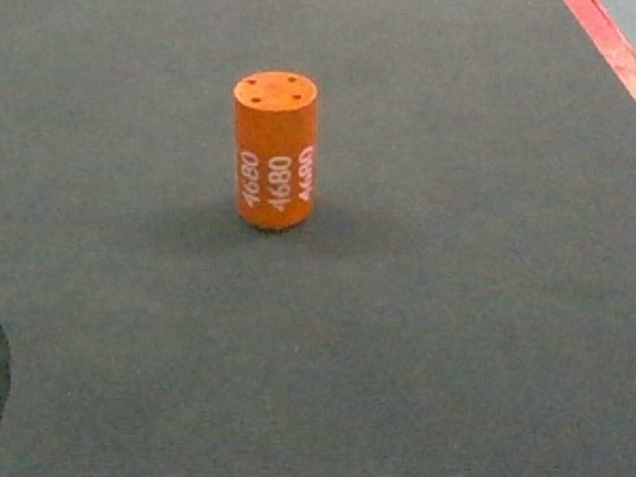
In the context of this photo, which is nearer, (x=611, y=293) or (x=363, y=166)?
(x=611, y=293)

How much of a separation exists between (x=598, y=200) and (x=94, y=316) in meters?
0.309

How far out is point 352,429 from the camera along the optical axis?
370 mm

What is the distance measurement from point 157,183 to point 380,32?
0.306 metres

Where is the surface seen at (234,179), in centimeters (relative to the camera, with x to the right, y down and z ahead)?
(-5.3, -3.7, 52.5)

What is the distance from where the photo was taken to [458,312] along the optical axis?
435 millimetres

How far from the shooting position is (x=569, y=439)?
0.373 metres

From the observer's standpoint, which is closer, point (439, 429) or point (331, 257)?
point (439, 429)

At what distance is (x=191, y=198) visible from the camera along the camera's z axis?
50.7 centimetres

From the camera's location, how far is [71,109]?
600 millimetres

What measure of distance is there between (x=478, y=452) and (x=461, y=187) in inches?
8.20

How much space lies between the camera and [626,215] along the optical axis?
1.695 feet

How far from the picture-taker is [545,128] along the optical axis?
23.87 inches

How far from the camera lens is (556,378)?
40.1 centimetres

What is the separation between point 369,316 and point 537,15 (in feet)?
1.538

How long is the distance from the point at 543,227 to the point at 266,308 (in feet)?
0.581

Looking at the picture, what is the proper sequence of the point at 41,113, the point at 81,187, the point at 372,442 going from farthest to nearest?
the point at 41,113, the point at 81,187, the point at 372,442

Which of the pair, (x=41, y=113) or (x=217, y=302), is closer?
(x=217, y=302)

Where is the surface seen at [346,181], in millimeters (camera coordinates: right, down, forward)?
(17, -36, 532)

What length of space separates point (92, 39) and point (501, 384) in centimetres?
47.7

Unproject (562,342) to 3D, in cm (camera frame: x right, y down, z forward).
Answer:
(11.7, 4.9, 42.2)

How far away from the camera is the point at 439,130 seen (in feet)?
1.955

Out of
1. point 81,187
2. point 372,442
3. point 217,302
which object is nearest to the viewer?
point 372,442
